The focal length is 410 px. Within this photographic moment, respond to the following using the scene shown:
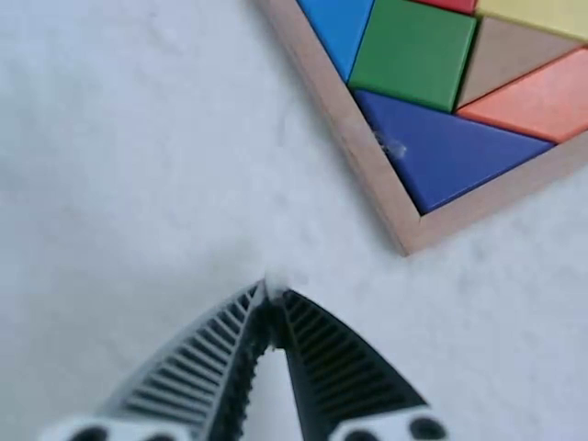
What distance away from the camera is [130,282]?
0.142 m

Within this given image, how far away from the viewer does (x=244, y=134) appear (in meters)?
0.148

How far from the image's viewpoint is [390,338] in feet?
0.441

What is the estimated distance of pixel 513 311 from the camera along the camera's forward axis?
0.436 feet

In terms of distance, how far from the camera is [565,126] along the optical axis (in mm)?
132

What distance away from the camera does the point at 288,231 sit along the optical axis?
14.2cm

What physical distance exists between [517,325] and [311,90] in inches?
4.08

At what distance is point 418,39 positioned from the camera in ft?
0.463

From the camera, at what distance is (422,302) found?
0.445 ft

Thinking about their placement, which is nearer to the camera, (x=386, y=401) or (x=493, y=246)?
(x=386, y=401)

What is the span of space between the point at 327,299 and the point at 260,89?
0.078m

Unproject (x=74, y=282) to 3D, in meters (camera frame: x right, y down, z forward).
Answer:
(-0.075, 0.021, 0.144)

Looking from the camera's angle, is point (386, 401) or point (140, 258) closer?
point (386, 401)

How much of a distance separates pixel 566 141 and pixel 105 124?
0.515 feet

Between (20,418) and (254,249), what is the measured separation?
96 millimetres

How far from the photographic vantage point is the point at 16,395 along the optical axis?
0.139m

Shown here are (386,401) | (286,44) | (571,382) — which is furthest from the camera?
(286,44)

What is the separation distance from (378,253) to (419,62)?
66 millimetres

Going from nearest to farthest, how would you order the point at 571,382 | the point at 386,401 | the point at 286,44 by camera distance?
the point at 386,401, the point at 571,382, the point at 286,44

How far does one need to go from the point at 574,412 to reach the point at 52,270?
0.176 meters

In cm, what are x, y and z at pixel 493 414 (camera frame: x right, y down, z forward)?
(6.2, 6.0, 12.9)

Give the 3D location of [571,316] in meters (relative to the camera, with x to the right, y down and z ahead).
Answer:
(0.088, 0.030, 0.131)

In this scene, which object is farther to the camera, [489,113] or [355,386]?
[489,113]
